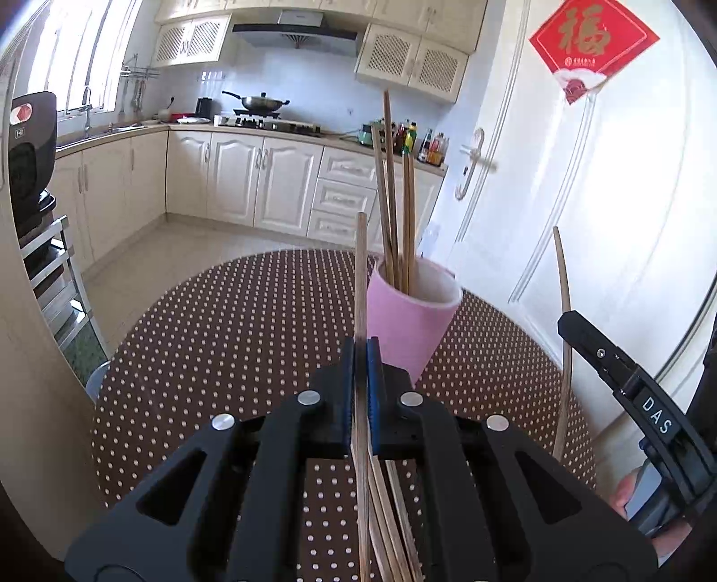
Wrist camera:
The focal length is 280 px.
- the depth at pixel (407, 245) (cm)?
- Around 26.2 centimetres
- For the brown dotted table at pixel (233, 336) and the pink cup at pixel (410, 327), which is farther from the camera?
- The brown dotted table
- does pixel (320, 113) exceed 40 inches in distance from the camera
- Yes
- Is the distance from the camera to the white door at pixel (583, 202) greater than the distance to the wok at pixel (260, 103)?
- No
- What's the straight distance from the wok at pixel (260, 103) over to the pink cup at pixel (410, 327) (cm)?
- Around 202.6 centimetres
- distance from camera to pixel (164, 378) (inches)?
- Around 7.4 inches
